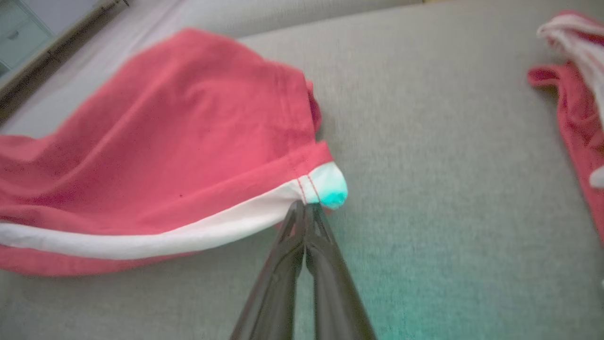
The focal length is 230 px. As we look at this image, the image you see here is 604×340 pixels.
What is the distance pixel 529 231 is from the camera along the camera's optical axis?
115 millimetres

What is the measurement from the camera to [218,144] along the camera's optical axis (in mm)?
140

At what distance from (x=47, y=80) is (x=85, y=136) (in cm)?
243.8

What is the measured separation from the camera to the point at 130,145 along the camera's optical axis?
0.482 feet

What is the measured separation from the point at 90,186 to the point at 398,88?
235mm

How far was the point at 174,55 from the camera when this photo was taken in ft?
0.461

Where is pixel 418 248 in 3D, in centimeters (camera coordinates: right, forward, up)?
(6.2, 12.3, -3.1)

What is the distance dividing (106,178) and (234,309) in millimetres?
121

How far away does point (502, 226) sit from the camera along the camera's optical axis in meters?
0.119

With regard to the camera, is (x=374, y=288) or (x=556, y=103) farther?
(x=556, y=103)

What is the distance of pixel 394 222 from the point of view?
0.432ft

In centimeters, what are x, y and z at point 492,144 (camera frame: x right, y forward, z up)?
(11.8, 14.1, 2.7)

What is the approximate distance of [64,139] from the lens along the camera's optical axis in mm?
149

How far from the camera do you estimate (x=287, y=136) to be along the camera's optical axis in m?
0.135

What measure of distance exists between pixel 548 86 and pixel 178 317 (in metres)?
0.288

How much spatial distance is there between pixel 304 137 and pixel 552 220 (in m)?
0.138

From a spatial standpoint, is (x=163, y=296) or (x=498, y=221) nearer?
(x=498, y=221)

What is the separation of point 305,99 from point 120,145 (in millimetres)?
121

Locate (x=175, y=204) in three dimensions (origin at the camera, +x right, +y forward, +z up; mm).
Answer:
(-74, 134, -9)

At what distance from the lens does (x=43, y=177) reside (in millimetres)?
154

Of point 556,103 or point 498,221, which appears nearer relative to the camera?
point 498,221
